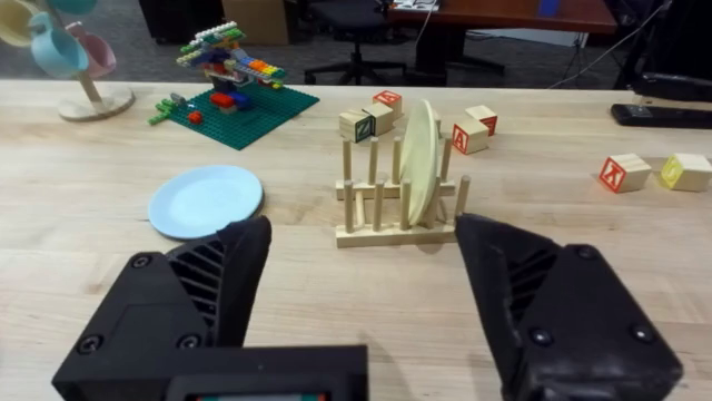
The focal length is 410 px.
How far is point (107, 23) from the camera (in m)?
3.551
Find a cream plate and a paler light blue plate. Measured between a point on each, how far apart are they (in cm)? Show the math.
Cream plate: at (419, 158), depth ≈ 36.1 cm
Paler light blue plate: at (206, 201), depth ≈ 42.8 cm
Offset across the image ≈ 21.8 cm
Depth offset = 42.8 - 36.1 = 6.7 cm
Total distance = √(offset across the image² + depth offset²) = √(21.8² + 6.7²) = 22.8 cm
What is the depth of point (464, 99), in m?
0.599
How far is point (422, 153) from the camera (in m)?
0.353
